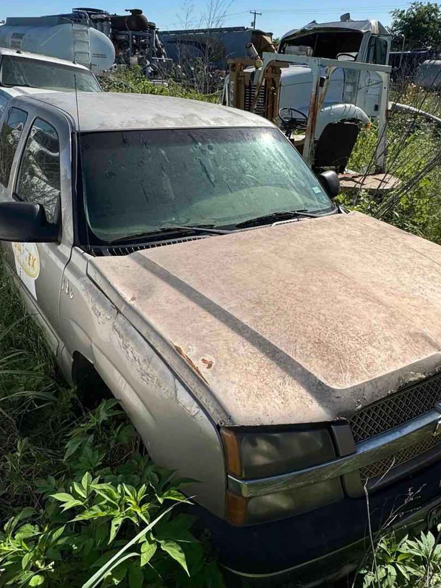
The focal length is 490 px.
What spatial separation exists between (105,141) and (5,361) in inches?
51.9

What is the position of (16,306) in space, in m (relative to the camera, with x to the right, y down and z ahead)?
(-1.31, 0.07, 3.29)

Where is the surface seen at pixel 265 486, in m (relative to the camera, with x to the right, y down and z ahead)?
(0.13, 0.56, 1.50)

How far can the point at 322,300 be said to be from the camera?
196 centimetres

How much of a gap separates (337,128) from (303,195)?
2631mm

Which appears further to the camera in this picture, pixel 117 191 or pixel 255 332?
pixel 117 191

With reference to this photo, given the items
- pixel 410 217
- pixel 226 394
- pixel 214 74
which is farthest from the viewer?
pixel 214 74

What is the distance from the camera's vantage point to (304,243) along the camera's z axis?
96.6 inches

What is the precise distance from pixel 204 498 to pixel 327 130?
450cm

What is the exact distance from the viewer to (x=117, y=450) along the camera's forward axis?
83.2 inches

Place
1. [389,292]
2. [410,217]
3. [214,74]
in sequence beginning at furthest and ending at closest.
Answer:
[214,74] → [410,217] → [389,292]

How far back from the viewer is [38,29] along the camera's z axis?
13.6m

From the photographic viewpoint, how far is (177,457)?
164 centimetres

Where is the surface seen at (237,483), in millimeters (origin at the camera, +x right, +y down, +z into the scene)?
(52, 543, 1487)

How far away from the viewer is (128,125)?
8.88 feet

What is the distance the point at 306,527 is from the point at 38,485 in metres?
0.91

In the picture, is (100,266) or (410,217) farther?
(410,217)

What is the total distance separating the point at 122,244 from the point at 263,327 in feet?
2.94

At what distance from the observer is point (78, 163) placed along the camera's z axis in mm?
2482

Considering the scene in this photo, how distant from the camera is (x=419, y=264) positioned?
237 centimetres

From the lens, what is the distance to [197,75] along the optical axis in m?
10.2

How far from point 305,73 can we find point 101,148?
6.91m

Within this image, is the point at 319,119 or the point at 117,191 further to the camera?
the point at 319,119
